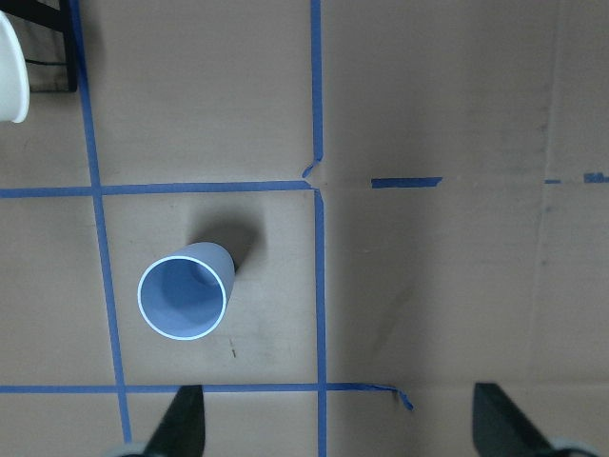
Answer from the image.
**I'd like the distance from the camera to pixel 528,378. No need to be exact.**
Around 0.51 m.

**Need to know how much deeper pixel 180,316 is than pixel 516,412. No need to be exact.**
0.30 m behind.

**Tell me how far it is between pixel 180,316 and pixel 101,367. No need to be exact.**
Estimated: 0.17 m.

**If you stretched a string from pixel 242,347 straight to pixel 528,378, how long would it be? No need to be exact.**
0.33 m or so.

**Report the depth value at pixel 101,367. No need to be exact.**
It's roughly 0.52 m from the lens.

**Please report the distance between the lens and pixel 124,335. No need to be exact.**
0.51 m.

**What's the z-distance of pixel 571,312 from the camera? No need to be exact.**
About 0.49 m from the camera.

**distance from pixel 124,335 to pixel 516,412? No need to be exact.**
Roughly 0.48 m in a straight line.

